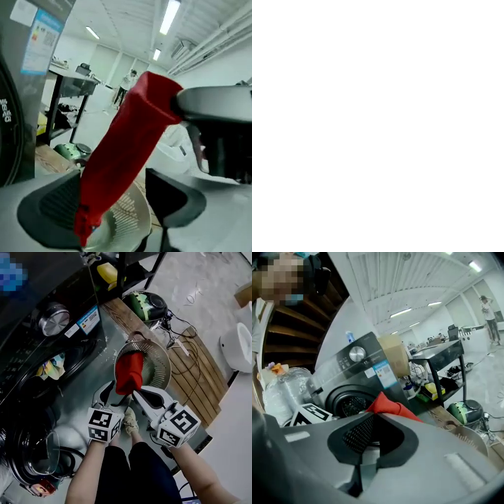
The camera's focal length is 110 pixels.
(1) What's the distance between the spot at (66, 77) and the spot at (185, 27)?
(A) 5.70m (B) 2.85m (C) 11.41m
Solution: B
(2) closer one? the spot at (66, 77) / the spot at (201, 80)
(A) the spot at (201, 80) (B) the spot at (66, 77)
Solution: B
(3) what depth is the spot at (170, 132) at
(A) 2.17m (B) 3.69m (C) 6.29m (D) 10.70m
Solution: A
